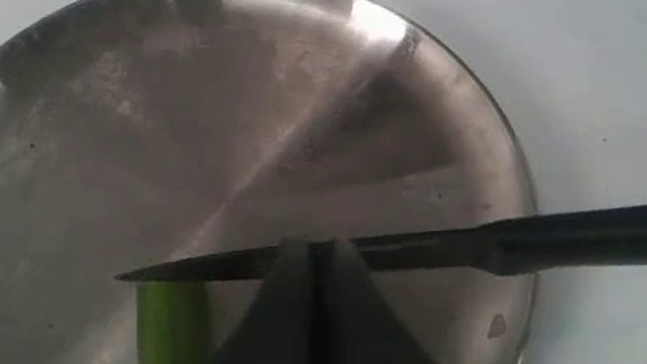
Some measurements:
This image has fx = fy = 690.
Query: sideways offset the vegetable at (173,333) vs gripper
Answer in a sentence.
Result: With respect to the gripper tips, the lateral displacement of the vegetable at (173,333) is 0.050 meters to the left.
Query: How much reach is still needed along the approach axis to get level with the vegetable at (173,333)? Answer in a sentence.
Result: Along the tool axis, the vegetable at (173,333) sits beyond the tool tip by 0.102 meters.
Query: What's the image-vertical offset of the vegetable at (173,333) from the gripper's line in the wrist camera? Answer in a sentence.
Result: To bring the jaws onto the vegetable at (173,333) vertically in the wrist view, the gripper should travel 0.089 meters down.
